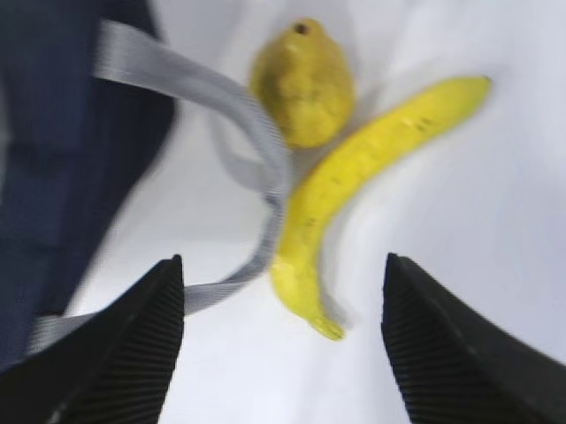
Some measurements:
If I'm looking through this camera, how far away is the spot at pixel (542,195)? 0.294 metres, roughly.
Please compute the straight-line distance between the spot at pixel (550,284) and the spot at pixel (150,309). Just about 0.286 metres.
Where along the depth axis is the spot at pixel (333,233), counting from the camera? About 0.332 metres from the camera.
